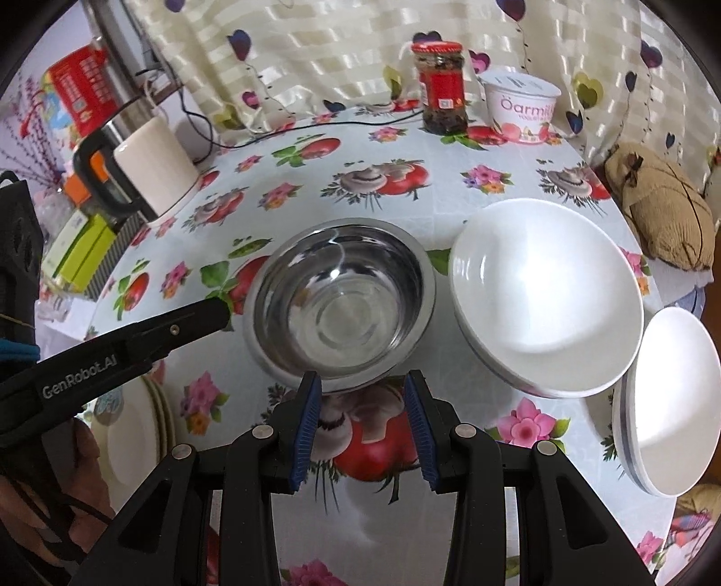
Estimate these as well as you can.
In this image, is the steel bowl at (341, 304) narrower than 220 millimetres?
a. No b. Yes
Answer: b.
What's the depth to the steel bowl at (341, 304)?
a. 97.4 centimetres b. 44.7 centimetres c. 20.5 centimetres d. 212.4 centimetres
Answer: c.
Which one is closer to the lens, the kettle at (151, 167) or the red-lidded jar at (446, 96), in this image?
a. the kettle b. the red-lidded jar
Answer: b.
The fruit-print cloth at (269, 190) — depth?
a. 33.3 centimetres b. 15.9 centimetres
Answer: a.
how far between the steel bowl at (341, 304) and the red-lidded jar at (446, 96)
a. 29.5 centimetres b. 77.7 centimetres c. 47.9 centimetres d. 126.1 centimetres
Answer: a.
